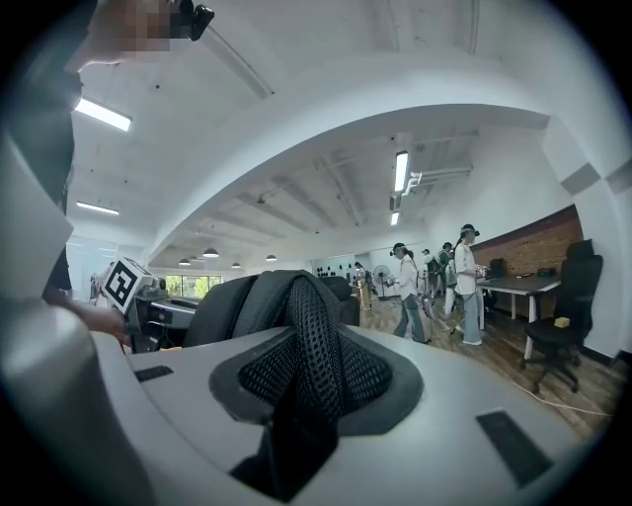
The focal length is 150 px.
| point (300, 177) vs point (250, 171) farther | point (300, 177) |
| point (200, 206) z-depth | 5.3 ft |
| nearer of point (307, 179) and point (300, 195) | point (307, 179) |
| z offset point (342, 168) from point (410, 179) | 1.9 ft |
